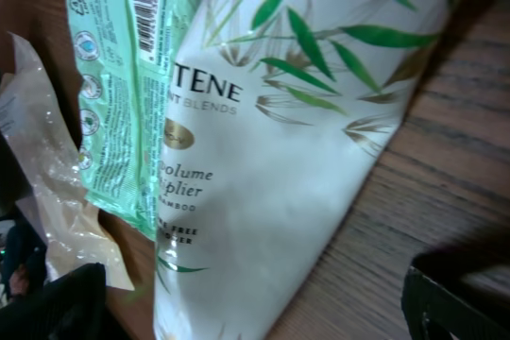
**Question:** How far forward until the jaws are level with the green packet?
**Answer:** 2.0 inches

**Question:** in gripper frame, up/down to the green packet?
**Answer:** 2.8 inches up

**Question:** Is the target, the green packet, left or right of where the fingers are?
**Answer:** left

